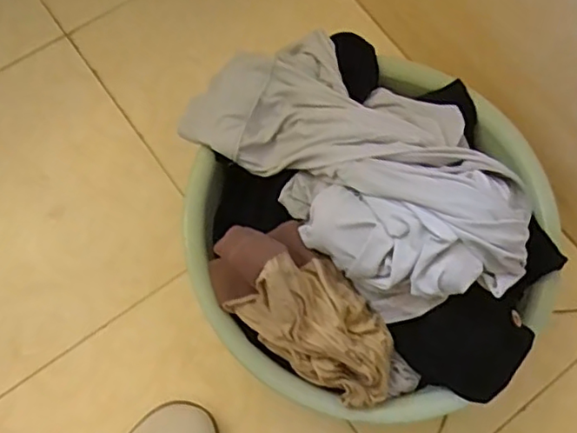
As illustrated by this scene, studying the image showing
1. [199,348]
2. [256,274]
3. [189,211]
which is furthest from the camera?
[199,348]

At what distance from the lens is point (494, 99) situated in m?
0.605

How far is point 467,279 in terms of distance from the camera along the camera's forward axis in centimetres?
39.2

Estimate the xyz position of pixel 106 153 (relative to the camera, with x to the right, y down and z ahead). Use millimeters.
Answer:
(-192, -67, 628)

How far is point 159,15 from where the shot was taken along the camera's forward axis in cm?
66.5

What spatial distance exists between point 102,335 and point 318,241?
26.2 cm

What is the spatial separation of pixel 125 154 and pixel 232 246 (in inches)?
10.89

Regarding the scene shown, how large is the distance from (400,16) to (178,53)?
250mm

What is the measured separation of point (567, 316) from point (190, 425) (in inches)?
15.11

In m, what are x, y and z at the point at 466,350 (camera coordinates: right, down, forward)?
(0.137, 0.104, 0.460)

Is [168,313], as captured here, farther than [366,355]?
Yes

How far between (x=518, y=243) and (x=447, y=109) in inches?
6.98

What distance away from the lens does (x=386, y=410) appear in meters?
0.448

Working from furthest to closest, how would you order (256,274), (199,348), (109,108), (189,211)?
(109,108)
(199,348)
(189,211)
(256,274)

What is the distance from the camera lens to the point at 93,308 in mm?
577

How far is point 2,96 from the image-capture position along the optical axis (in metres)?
0.641

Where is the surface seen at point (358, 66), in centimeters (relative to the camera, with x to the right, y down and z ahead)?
(6.1, -13.1, 52.1)

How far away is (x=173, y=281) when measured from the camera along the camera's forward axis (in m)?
0.590

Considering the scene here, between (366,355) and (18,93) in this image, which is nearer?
(366,355)

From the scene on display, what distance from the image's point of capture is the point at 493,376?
45.2 centimetres

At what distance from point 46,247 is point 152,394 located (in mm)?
178

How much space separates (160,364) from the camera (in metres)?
0.561

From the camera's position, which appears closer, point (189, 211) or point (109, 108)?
point (189, 211)
